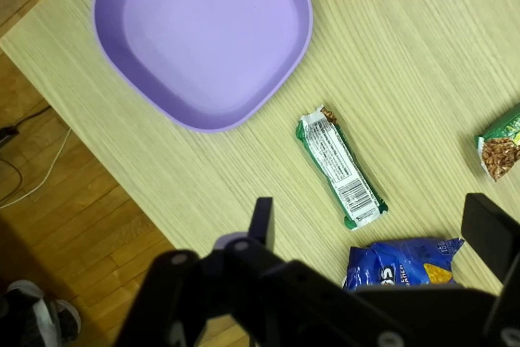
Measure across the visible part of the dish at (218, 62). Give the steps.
Physical size ~ 17.6 cm
Edge pixels: (112, 66), (296, 66)
Size in the image = 296 - 112 = 184 px
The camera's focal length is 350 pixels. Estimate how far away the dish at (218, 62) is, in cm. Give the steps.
Distance from the camera = focal length * physical size / size in the image = 350 * 17.6 / 184 = 33.5 cm
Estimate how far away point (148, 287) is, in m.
0.093
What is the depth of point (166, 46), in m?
0.358
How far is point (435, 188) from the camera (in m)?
0.385
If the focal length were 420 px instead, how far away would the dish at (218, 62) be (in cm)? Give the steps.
Distance from the camera = focal length * physical size / size in the image = 420 * 17.6 / 184 = 40.2 cm
